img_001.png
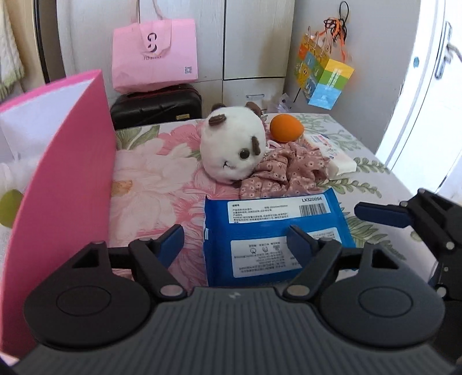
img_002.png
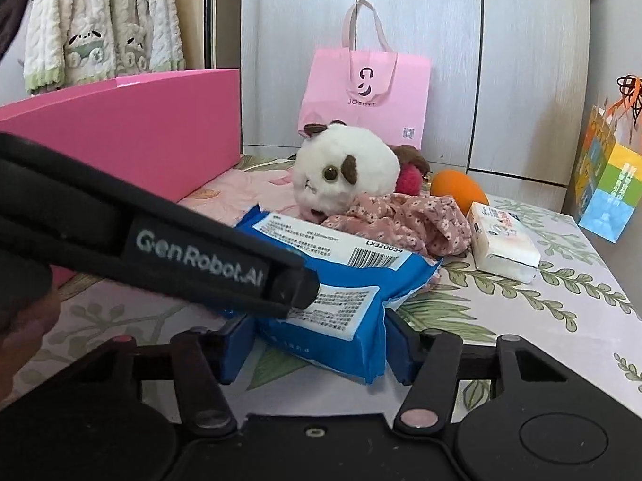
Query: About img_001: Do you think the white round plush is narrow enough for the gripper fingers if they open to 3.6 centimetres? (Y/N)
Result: N.
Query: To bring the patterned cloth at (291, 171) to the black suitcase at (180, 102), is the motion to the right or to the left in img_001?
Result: left
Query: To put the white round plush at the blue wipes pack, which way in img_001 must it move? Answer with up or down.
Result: down
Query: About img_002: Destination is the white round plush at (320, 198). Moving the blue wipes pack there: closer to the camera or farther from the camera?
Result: farther
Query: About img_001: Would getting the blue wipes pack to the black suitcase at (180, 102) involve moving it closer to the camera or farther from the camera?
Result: farther
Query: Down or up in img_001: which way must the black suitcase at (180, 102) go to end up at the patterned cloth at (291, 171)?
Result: down
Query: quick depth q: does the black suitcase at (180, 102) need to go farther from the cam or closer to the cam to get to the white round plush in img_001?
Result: closer
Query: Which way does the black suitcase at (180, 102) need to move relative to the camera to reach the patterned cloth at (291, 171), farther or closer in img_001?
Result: closer
